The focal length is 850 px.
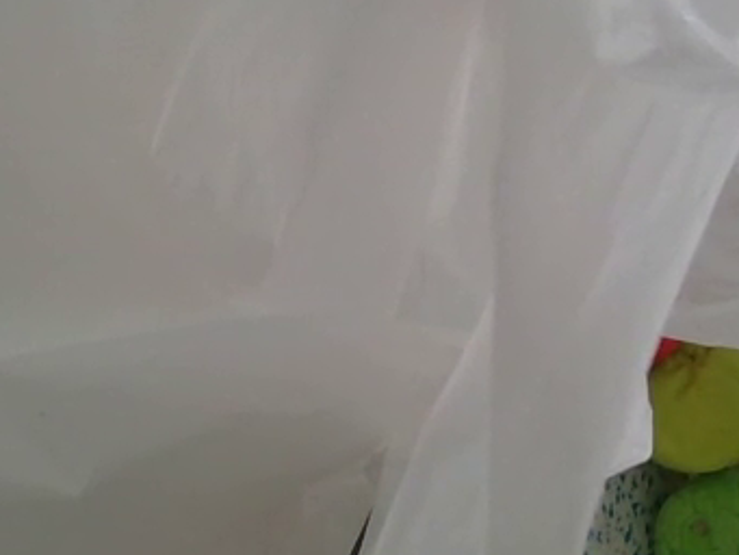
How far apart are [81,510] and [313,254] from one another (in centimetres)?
10.2

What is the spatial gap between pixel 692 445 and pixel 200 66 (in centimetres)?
23.6

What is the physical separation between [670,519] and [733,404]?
5.9cm

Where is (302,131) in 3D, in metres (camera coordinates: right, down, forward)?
(-0.022, -0.049, 0.284)

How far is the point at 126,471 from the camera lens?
0.238 metres

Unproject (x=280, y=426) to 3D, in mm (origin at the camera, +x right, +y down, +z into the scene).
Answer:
(-28, 46, 270)

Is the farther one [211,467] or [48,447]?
[211,467]

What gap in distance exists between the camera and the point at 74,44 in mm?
245

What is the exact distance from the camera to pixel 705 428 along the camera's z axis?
331 millimetres

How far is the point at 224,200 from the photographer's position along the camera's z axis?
10.53 inches

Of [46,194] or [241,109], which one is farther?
[241,109]

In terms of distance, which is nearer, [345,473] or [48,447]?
[48,447]

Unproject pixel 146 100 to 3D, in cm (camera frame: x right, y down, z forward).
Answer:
(-6.7, -5.3, 25.7)

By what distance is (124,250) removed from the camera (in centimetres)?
24.7

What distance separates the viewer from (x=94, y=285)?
0.240 m

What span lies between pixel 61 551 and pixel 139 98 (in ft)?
0.421

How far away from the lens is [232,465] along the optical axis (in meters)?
0.258

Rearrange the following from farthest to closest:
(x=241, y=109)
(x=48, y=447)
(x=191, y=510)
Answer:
(x=241, y=109) > (x=191, y=510) > (x=48, y=447)

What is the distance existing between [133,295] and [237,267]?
0.035 metres

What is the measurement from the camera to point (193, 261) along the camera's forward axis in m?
0.260

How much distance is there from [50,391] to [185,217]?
0.210 ft

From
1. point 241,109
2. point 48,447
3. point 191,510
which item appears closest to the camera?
point 48,447

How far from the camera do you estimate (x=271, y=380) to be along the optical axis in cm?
26.8
